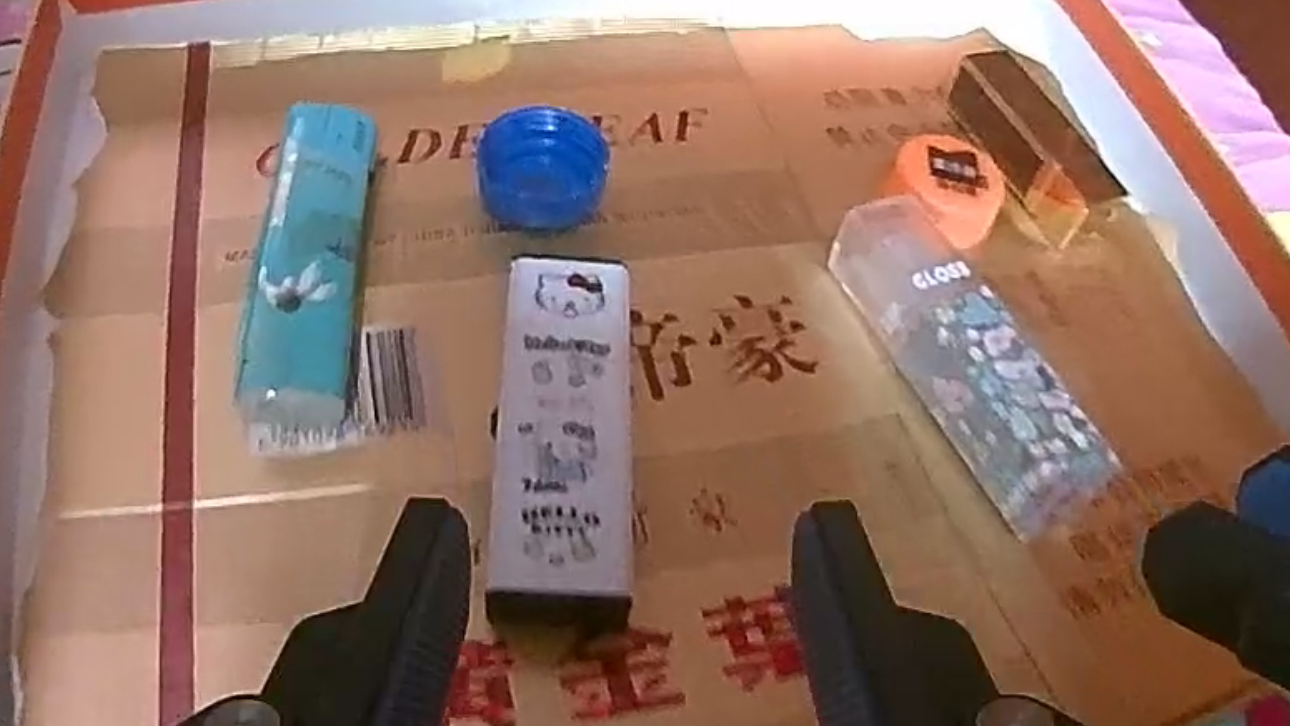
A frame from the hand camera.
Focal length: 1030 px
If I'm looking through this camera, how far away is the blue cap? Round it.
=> 0.23 m.
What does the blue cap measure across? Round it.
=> 0.03 m.
